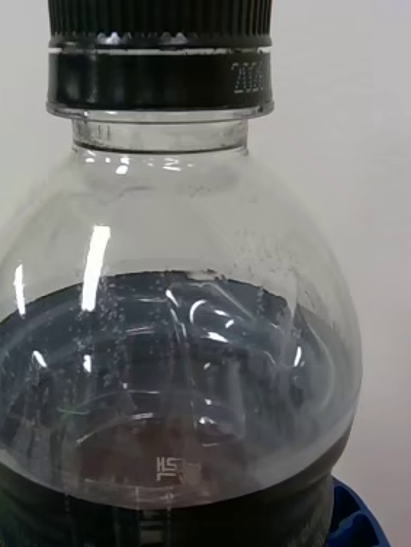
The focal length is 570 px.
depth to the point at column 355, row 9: 22 centimetres.
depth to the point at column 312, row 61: 23 centimetres.
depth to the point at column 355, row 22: 22 centimetres.
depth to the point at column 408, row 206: 24 centimetres.
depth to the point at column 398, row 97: 22 centimetres.
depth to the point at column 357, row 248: 25 centimetres.
